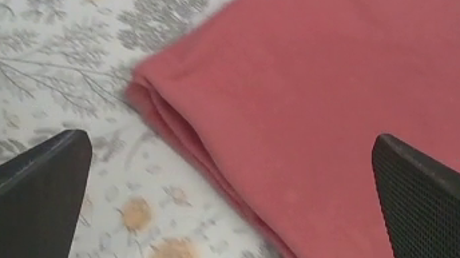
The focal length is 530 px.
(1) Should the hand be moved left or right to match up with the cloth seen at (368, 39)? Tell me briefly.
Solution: Going by the photo, right.
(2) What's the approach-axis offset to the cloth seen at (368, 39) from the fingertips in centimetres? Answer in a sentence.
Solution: I'd say 20.3 cm.
